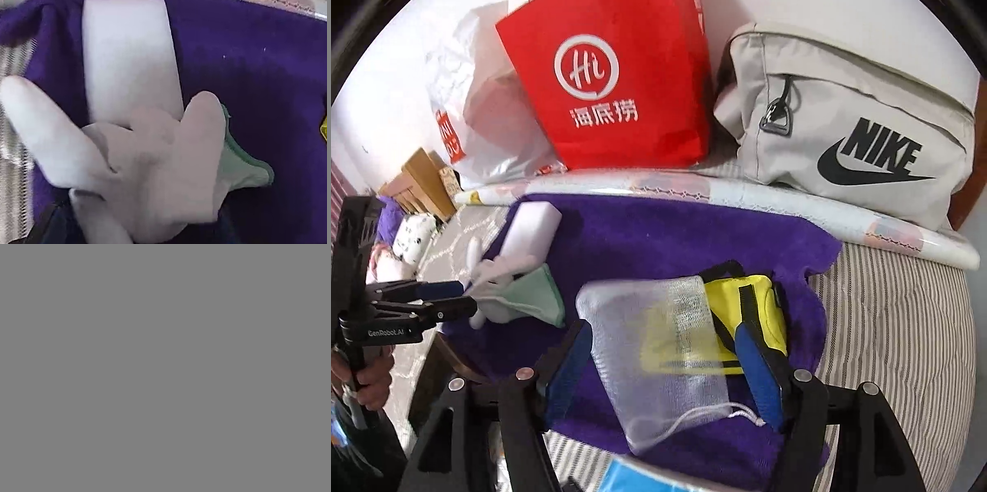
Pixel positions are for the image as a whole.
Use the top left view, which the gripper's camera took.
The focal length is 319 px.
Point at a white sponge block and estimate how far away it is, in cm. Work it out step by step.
Location: (129, 54)
Edges: (84, 63), (175, 52)
Size in the image = √((175 - 84)² + (63 - 52)²) = 92 px
Physical size ≈ 5.1 cm
Depth = focal length · physical size / size in the image = 319 · 5.1 / 92 = 17.7 cm
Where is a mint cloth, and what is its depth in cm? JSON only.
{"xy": [245, 168], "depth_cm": 17.8}
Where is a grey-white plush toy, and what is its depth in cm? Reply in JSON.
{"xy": [137, 163], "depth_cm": 13.2}
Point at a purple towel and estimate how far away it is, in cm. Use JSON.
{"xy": [275, 92], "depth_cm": 23.7}
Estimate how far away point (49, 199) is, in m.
0.136
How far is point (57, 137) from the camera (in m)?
0.130
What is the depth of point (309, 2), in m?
0.257
